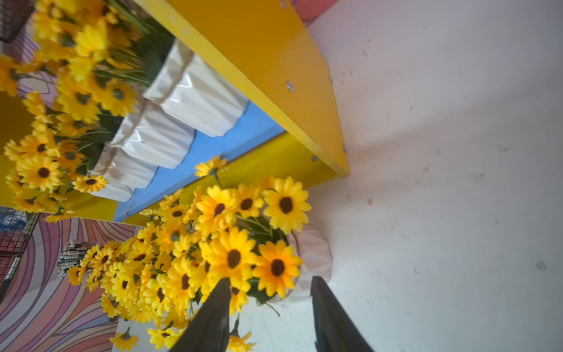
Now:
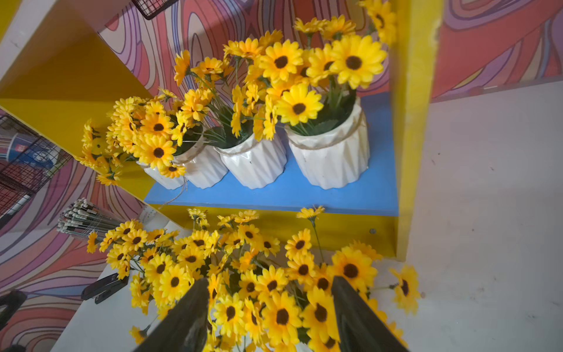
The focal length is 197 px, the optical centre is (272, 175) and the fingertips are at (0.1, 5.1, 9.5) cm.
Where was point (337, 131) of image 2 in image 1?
[167, 65]
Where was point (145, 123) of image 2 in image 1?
[25, 150]
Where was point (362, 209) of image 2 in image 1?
[251, 140]
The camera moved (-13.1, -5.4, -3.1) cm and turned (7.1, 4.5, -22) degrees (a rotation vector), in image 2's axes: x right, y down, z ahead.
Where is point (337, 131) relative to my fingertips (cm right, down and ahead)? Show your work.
Match in image 1: (167, 65)
Lens distortion: small
With the camera's turn undone = (167, 65) rotated by (-7.1, -4.5, 22) degrees = (199, 59)
Parallax in x = 199 - 337 = -138 px
Pixels from centre = 199 - 272 = -73 px
Depth = (focal length · move right - pixels from centre · move ahead) / parallax = (197 · (-13.1) - (-73) · (-3.1)) / (-138) = (-2580.7 - 226.3) / (-138) = -2807 / (-138) = 20.3 cm
Right of the camera ≈ 6.8 cm
Down from the camera ≈ -4.3 cm
Offset = (right, down, depth) - fingertips = (6.8, -4.3, 20.3) - (0.1, 5.1, 9.5) = (6.7, -9.4, 10.8) cm
Between the fingers? no
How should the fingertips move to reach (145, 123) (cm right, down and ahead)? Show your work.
Match in image 1: (25, 150)
Lens distortion: small
With the camera's turn undone = (25, 150) rotated by (-7.1, -4.5, 22) degrees = (18, 73)
Parallax in x = 18 - 145 = -127 px
Pixels from centre = 18 - 272 = -254 px
Depth = (focal length · move right - pixels from centre · move ahead) / parallax = (197 · (-13.1) - (-254) · (-3.1)) / (-127) = (-2580.7 - 787.4) / (-127) = -3368.1 / (-127) = 26.5 cm
Right of the camera ≈ -17.1 cm
Down from the camera ≈ -6.5 cm
Offset = (right, down, depth) - fingertips = (-17.1, -6.5, 26.5) - (0.1, 5.1, 9.5) = (-17.2, -11.6, 17.0) cm
Between the fingers? no
